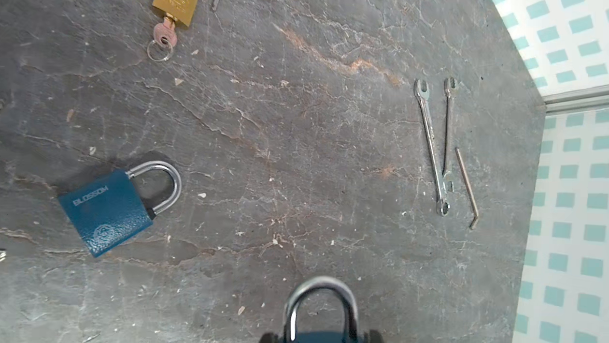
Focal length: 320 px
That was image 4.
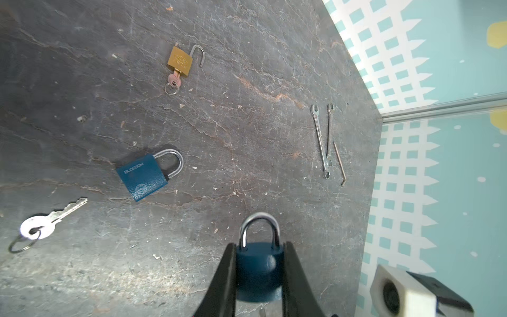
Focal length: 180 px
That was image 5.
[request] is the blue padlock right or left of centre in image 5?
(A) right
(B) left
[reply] B
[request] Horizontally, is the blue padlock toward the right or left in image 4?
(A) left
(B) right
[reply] A
